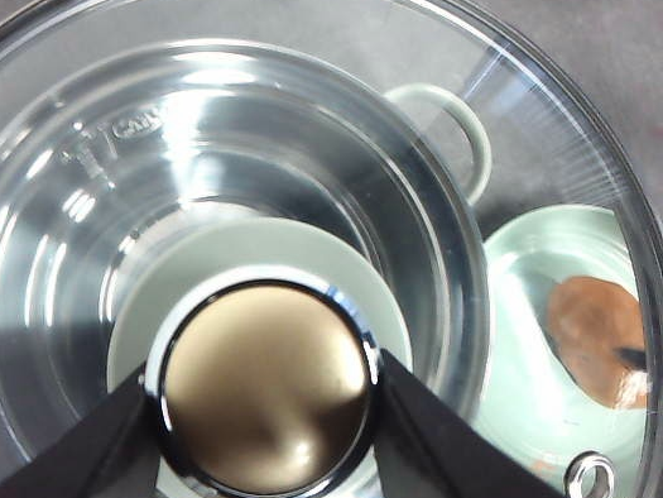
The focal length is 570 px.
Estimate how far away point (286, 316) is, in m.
0.109
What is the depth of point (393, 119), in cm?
25.0
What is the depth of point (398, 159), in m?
0.265
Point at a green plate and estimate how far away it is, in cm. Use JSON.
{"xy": [532, 374], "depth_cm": 40.1}
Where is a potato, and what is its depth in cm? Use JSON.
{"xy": [599, 338], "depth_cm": 38.7}
